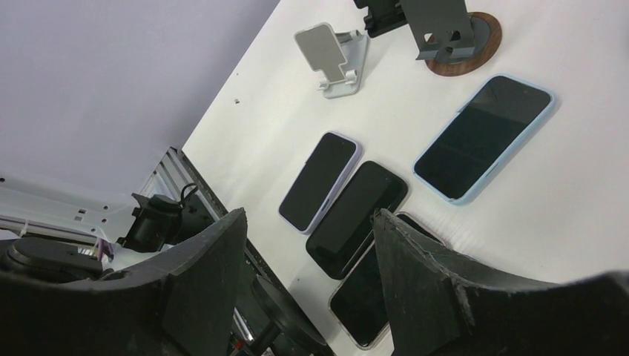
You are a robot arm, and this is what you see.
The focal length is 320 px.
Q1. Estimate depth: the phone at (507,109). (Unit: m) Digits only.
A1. 0.343

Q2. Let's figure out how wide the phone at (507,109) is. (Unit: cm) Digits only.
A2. 7.7

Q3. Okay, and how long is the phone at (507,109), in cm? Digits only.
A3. 14.9

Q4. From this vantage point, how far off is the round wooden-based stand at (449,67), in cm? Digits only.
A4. 40.4

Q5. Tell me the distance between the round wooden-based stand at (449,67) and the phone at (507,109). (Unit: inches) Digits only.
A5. 3.8

